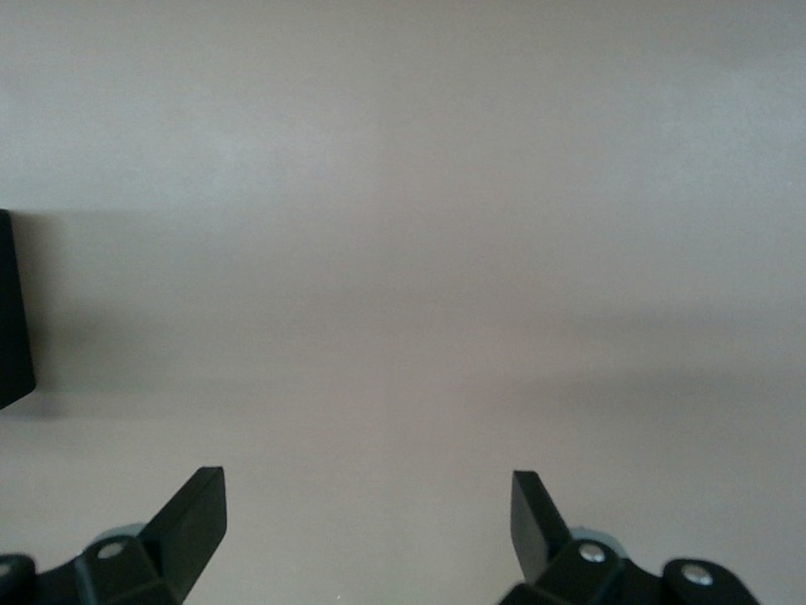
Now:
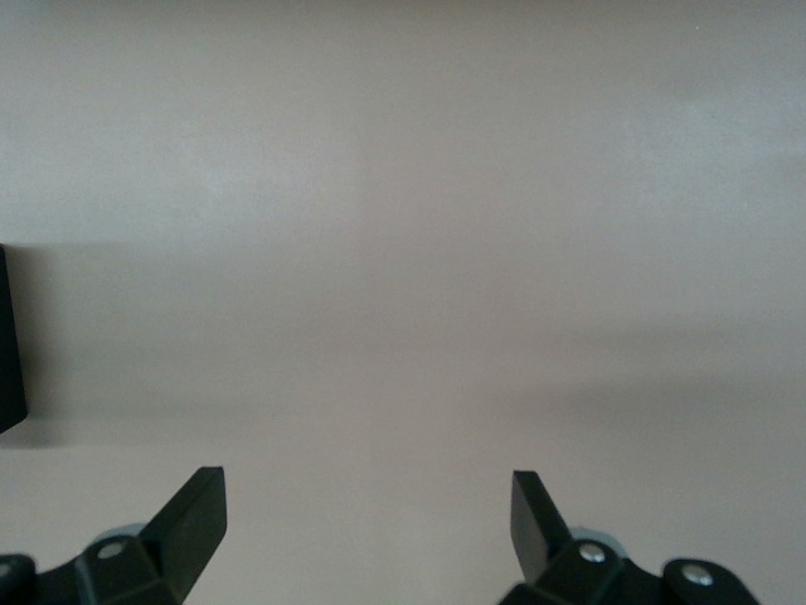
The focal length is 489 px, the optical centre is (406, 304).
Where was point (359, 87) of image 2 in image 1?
[382, 49]
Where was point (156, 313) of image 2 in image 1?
[167, 285]
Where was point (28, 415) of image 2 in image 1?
[36, 386]
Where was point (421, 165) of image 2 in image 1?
[445, 134]
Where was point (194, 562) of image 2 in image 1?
on the gripper
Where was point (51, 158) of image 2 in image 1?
[57, 120]
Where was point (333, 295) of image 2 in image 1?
[350, 270]
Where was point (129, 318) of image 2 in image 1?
[138, 289]
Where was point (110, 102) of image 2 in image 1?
[118, 62]
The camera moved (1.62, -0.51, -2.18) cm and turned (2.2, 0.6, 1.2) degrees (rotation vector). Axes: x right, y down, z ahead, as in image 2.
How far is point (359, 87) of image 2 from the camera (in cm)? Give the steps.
Match in image 1: (382, 49)
Lens distortion: small
Corrected for the turn = (382, 49) rotated by (-2.2, -0.6, -1.2) degrees = (372, 73)
Parallax in y = 73 - 87 = -14 px
Pixels from centre = 73 - 304 = -231 px
Depth = (focal length * move down - pixels from centre * move ahead) / parallax = (489 * (-0.51) - (-231) * (-2.18)) / (-14) = (-249.39 - 503.58) / (-14) = -752.97 / (-14) = 53.8 cm
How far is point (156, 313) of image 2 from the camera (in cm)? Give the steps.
Match in image 1: (167, 285)
Lens distortion: small
Corrected for the turn = (167, 285) rotated by (-2.2, -0.6, -1.2) degrees = (161, 309)
Parallax in x = 161 - 156 = 5 px, too small to triangulate
Depth by eye ≈ 57.8 cm
